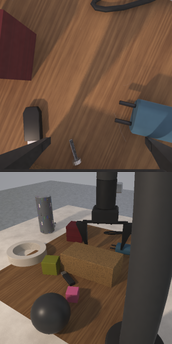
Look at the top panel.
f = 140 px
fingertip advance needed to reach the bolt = 1cm
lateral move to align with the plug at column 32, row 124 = left 7cm
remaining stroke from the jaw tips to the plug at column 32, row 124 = 1cm
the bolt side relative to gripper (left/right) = left
